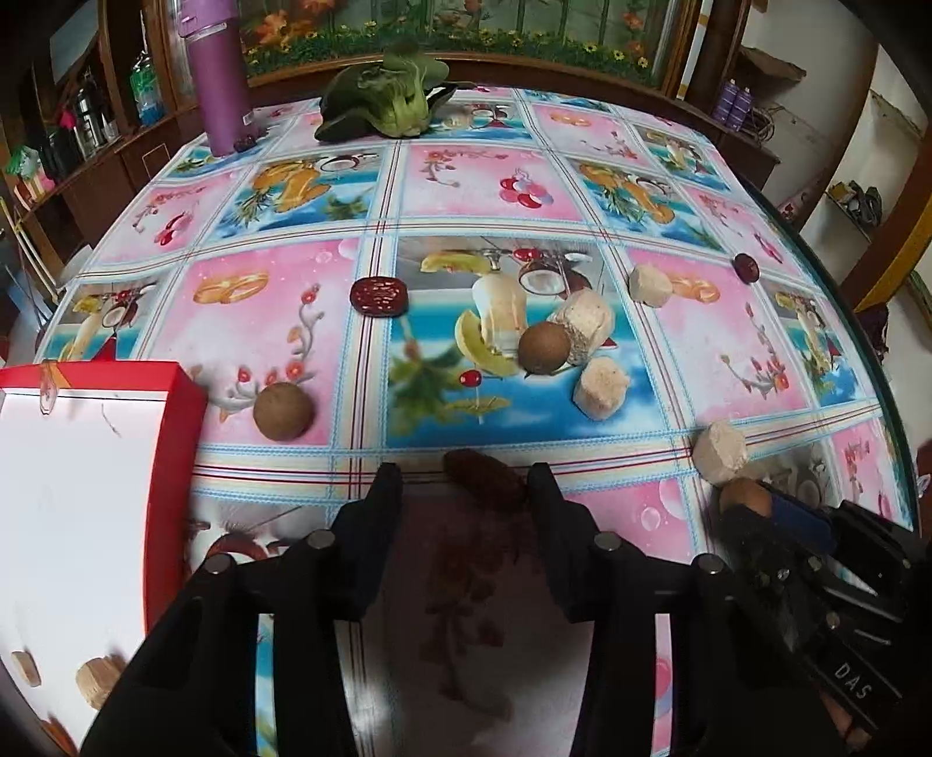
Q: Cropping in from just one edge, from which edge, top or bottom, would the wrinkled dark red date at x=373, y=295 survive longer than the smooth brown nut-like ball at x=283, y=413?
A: Bottom.
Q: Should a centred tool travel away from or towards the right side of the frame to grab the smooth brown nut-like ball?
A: Away from.
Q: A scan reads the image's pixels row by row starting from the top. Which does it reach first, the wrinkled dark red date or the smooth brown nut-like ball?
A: The wrinkled dark red date.
